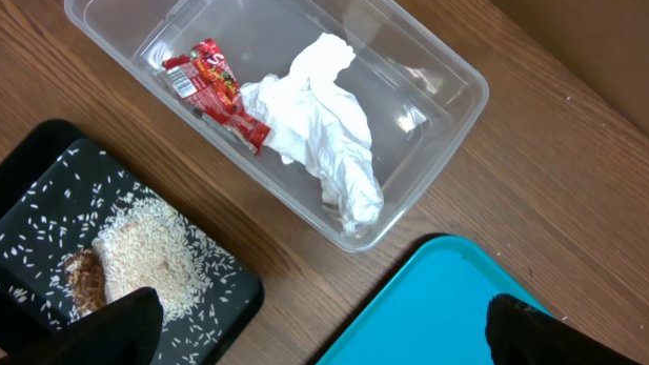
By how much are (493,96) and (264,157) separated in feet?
0.910

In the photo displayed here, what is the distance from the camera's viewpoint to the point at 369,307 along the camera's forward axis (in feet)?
1.164

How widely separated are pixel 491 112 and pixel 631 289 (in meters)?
0.262

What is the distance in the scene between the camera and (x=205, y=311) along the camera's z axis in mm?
345

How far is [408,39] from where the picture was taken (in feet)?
1.003

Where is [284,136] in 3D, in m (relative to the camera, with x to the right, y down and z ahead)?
(-0.040, -0.046, 0.343)

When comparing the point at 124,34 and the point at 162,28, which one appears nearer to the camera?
the point at 124,34

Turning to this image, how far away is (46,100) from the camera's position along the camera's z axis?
1.186 ft

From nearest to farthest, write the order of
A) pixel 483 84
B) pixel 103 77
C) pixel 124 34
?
pixel 483 84
pixel 124 34
pixel 103 77

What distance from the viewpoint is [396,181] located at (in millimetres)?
377

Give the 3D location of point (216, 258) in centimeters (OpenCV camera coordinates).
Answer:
(-11.2, 7.8, 35.2)

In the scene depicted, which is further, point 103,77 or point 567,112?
point 567,112

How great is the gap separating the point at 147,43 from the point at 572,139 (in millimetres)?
500

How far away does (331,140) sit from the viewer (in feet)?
1.033

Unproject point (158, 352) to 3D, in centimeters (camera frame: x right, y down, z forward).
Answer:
(-16.6, 17.1, 33.8)

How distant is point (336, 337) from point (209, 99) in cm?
27.9

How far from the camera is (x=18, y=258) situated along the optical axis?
1.112 feet

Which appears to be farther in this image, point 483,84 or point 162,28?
point 162,28

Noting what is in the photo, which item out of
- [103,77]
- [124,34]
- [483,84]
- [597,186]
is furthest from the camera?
[597,186]

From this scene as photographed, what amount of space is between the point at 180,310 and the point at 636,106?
55.5 centimetres

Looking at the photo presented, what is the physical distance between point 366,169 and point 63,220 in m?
0.310

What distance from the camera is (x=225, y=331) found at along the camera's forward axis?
0.345 m

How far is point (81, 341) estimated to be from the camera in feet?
0.213
